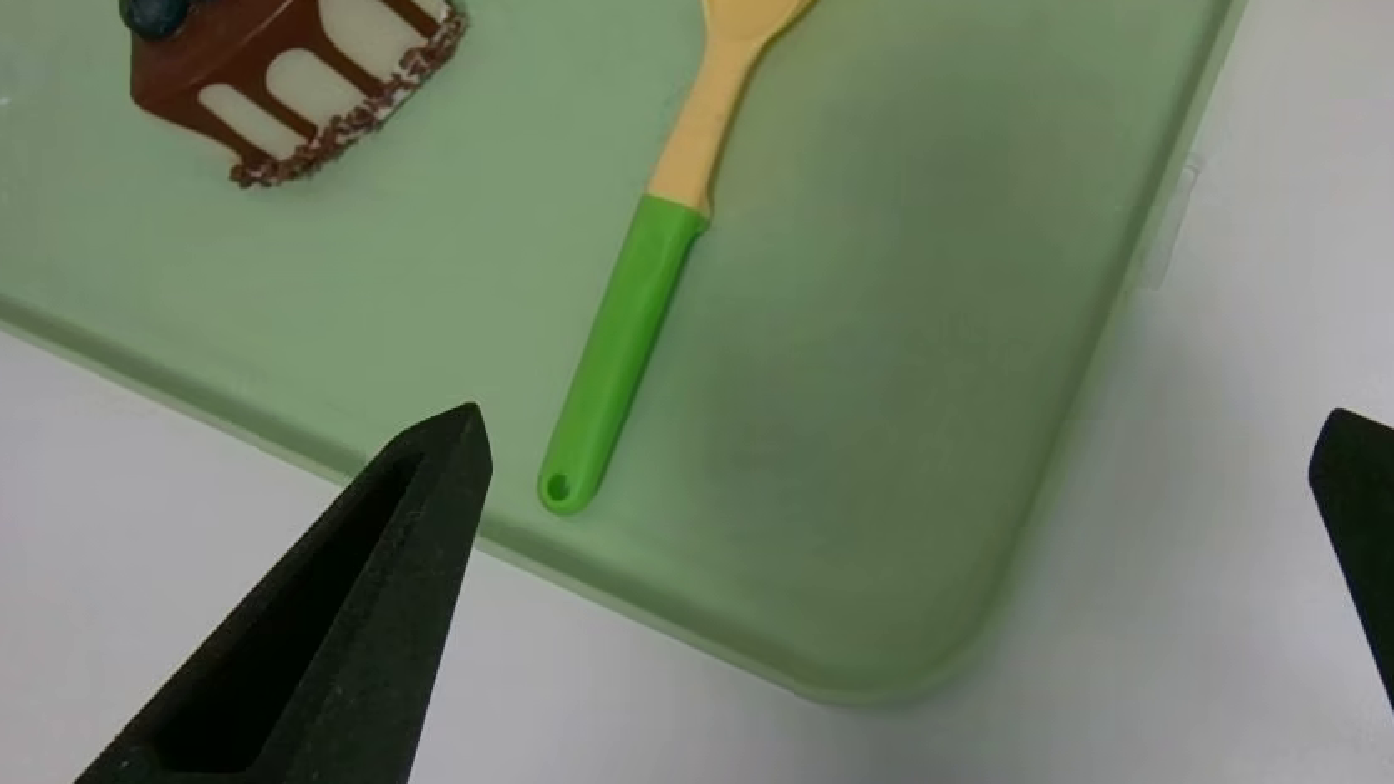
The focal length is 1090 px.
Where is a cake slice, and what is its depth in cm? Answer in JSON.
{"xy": [293, 29], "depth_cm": 25.3}
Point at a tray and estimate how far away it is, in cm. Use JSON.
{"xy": [975, 99], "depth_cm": 24.9}
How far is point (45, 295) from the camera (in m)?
0.313
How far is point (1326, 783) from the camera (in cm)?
21.7
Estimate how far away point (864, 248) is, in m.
0.252
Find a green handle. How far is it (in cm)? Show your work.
Position in the image: (664, 224)
Opposite edges: (552, 511), (677, 203)
Size in pixels = √((677 - 552)² + (511 - 203)²) = 332 px
Real size ≈ 7.8 cm
Distance = focal length · real size / size in pixels = 1090 · 7.8 / 332 = 25.6 cm
